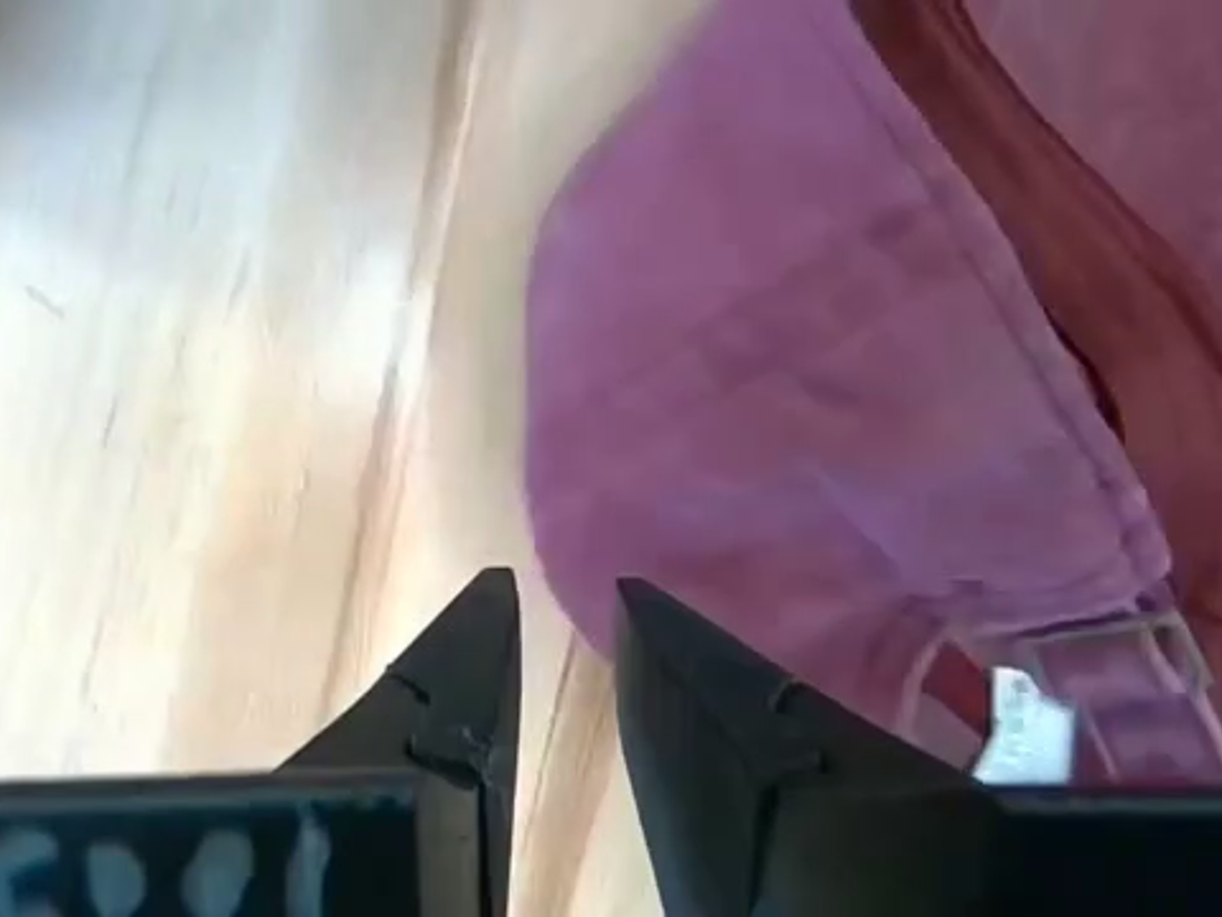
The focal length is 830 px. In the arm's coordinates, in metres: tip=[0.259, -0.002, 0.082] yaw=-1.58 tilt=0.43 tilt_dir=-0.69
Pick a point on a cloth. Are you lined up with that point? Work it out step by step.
Cloth: at (826, 447)
Spot straight below the gripper: (452, 548)
Gap right in the picture: about 0.087 m
Gap up in the picture: about 0.022 m
Picture right, in the arm's axes = (cos(yaw), sin(yaw)) = (cos(-1.58), sin(-1.58)) = (-0.009, -1.000)
Picture up, in the arm's axes = (-sin(yaw), cos(yaw)) = (1.000, -0.009)
Move = gap right * picture right + gap up * picture up = 0.087 * (-0.009, -1.000) + 0.022 * (1.000, -0.009) = (0.021, -0.087) m
Goal = tip + move = (0.259, -0.002) + (0.021, -0.087) = (0.280, -0.089) m
Distance to move = sqrt(0.021^2 + (-0.087)^2) = 0.089 m
Lined up (within 0.02 m)? 0.089 >= 0.02, so no
